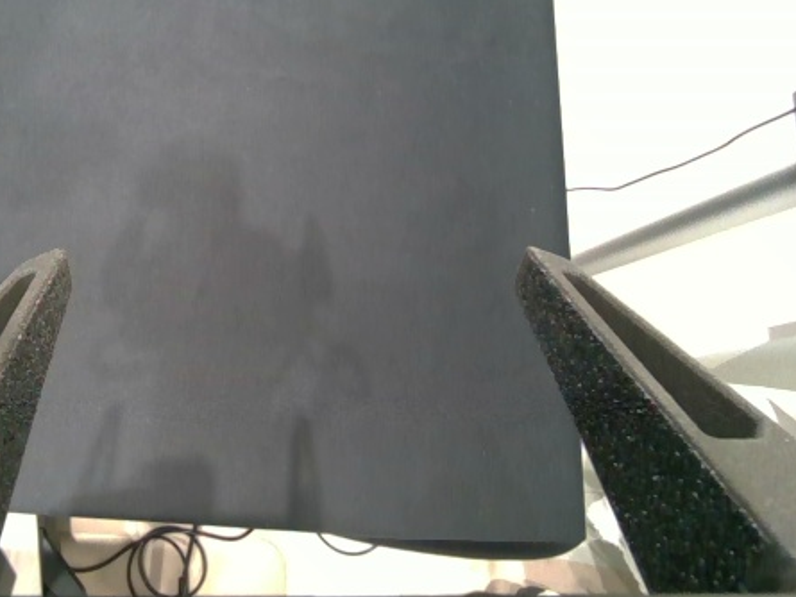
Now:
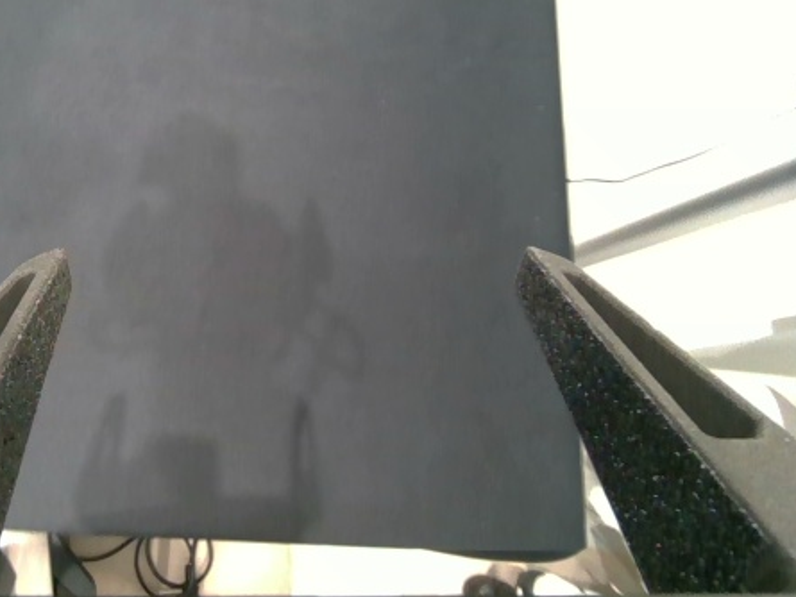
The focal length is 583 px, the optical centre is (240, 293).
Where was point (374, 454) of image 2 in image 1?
[371, 441]
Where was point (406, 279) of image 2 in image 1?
[404, 266]
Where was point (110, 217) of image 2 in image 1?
[107, 198]
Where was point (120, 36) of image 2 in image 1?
[122, 24]
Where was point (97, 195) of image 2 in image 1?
[95, 177]
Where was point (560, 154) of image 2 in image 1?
[557, 147]
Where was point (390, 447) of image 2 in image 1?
[388, 434]
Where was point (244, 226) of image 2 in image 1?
[241, 210]
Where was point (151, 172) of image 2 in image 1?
[149, 156]
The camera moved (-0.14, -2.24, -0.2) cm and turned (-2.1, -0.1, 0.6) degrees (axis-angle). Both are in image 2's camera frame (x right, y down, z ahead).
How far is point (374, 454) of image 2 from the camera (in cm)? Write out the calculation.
Match in image 1: (371, 441)
Lens distortion: small
With the camera's turn undone = (371, 441) rotated by (2.1, 0.1, -0.6) degrees = (372, 417)
Shift in y = 417 - 454 = -37 px
Pixels from centre = 417 - 293 = 124 px
Depth = (focal length * move down - pixels from centre * move ahead) / shift = (583 * (-2.24) - 124 * (-0.2)) / (-37) = (-1305.92 - (-24.8)) / (-37) = -1281.12 / (-37) = 34.6 cm
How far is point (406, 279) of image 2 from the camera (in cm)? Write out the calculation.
Match in image 1: (404, 266)
Lens distortion: small
With the camera's turn undone = (404, 266) rotated by (2.1, 0.1, -0.6) degrees = (405, 243)
Shift in y = 243 - 279 = -36 px
Pixels from centre = 243 - 293 = -50 px
Depth = (focal length * move down - pixels from centre * move ahead) / shift = (583 * (-2.24) - (-50) * (-0.2)) / (-36) = (-1305.92 - 10) / (-36) = -1315.92 / (-36) = 36.6 cm
